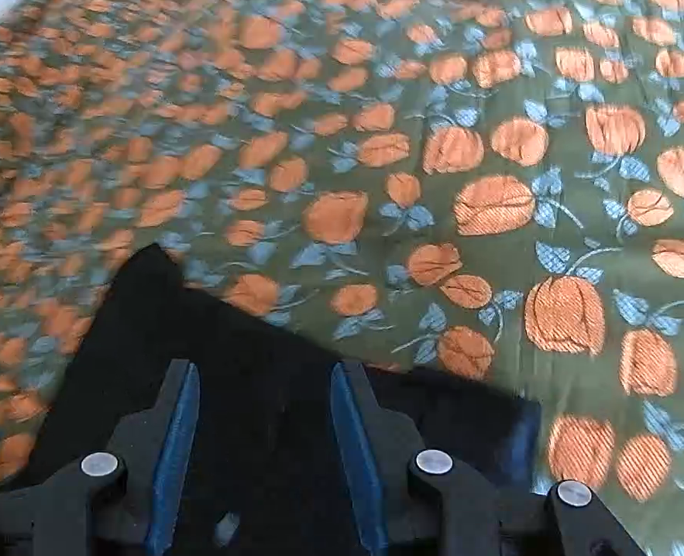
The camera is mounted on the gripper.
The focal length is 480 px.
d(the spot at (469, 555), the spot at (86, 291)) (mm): 434
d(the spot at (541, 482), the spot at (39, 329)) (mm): 444
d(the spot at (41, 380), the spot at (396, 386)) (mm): 320
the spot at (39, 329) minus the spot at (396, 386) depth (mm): 160
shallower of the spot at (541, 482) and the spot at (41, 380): spot at (541, 482)
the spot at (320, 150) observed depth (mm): 394
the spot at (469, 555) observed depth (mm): 59
